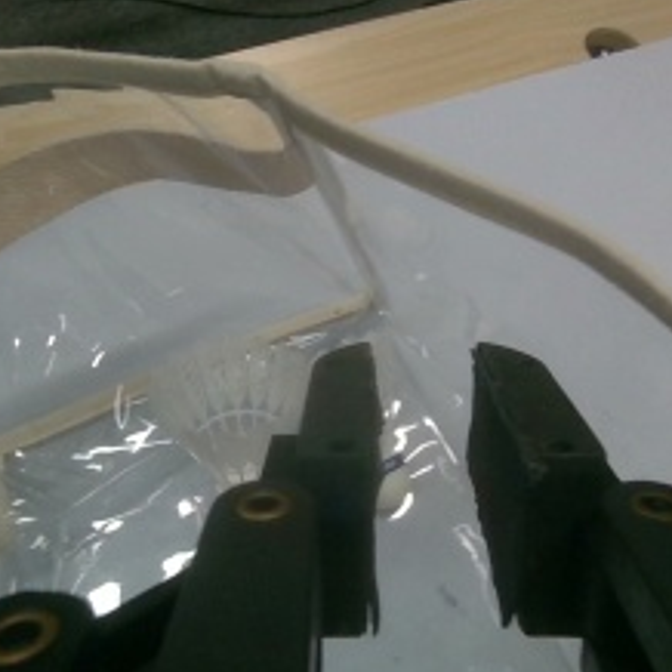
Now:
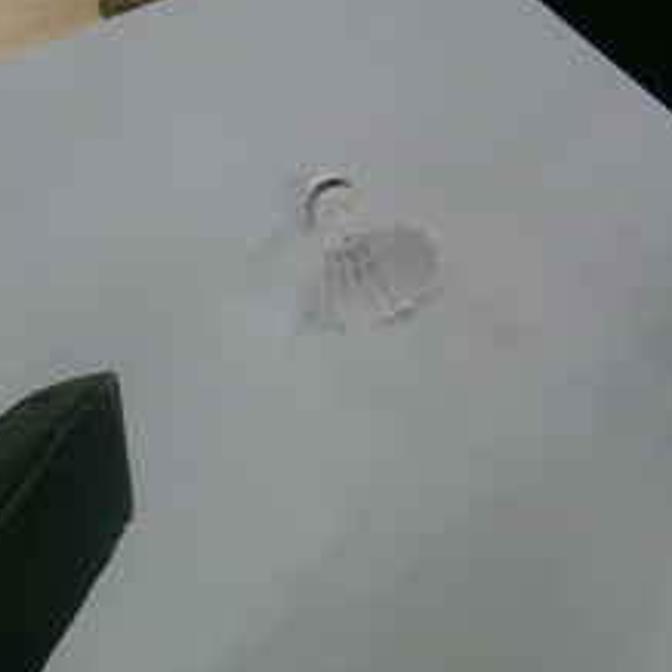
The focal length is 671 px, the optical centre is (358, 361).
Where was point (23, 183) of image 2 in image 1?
[547, 166]
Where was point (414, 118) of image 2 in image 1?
out of view
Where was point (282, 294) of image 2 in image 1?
out of view
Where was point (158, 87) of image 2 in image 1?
[637, 113]
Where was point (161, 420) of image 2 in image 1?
[634, 349]
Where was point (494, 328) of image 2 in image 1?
out of view
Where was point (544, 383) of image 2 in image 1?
out of view
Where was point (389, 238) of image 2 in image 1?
out of view
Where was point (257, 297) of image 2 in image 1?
out of view
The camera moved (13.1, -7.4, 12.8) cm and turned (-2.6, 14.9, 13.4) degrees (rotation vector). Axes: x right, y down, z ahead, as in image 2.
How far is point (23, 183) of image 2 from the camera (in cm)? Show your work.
Same point in image 1: (547, 166)
Lens distortion: small
Without the rotation = (547, 166) rotated by (2.6, -14.9, -13.4) degrees = (318, 121)
Disparity in x = 318 - 23 = 295 px
Pixels from centre = 318 - 358 = -40 px
Depth = (focal length * move right - pixels from centre * move ahead) / disparity = (671 * 13.1 - (-40) * 12.8) / 295 = (8790.1 - (-512)) / 295 = 9302.1 / 295 = 31.5 cm
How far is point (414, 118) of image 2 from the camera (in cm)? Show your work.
Same point in image 1: out of view, so can't triangulate
Depth ~ 40.4 cm
